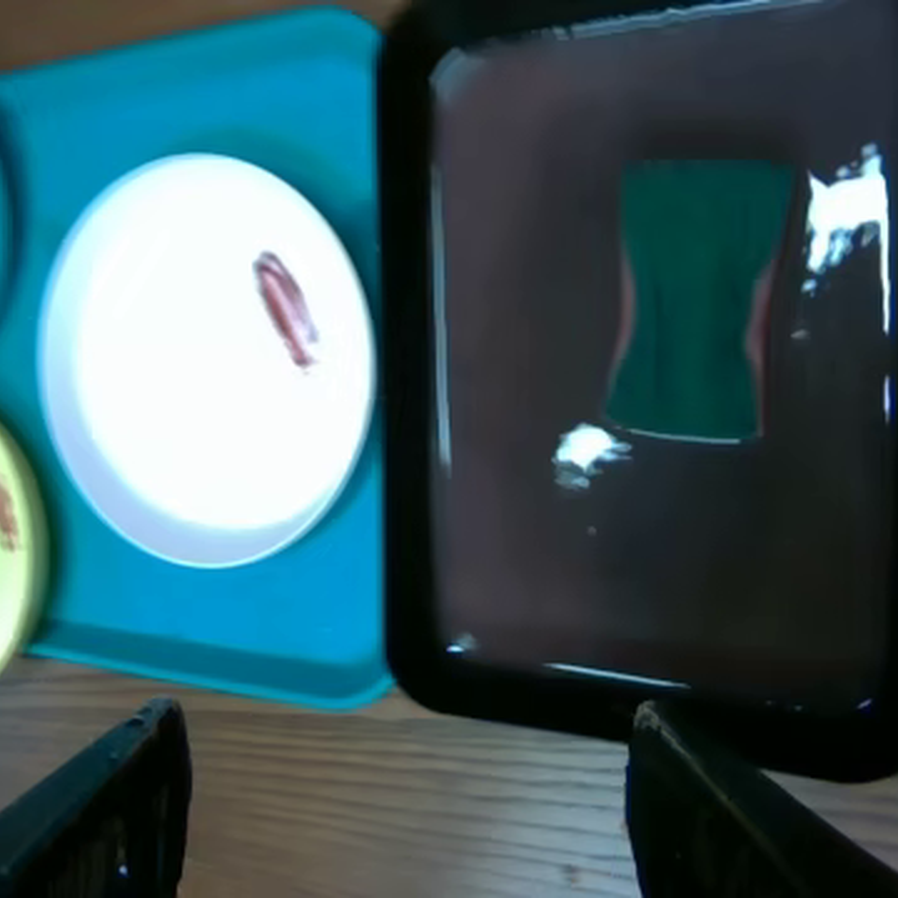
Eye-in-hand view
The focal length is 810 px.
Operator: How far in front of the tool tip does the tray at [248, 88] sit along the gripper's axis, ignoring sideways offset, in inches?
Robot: 13.0 inches
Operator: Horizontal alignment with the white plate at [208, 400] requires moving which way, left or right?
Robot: left
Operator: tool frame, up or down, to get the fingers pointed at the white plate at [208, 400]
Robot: down
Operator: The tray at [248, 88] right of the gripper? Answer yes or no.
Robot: no
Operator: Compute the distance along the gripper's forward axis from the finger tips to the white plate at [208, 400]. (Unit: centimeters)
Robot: 28.7 centimeters
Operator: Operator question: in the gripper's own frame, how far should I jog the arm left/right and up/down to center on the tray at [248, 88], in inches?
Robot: left by 2.9 inches, then up by 2.6 inches
